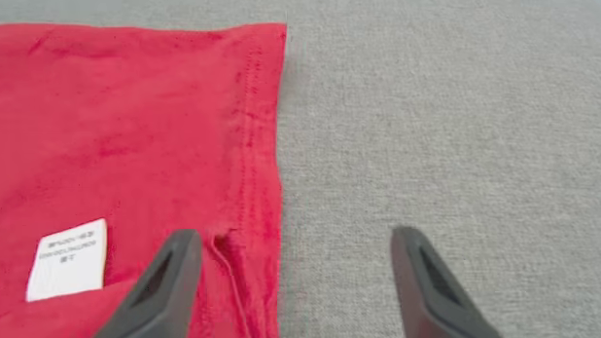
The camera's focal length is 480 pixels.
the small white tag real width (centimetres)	2.8
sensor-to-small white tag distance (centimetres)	17.3
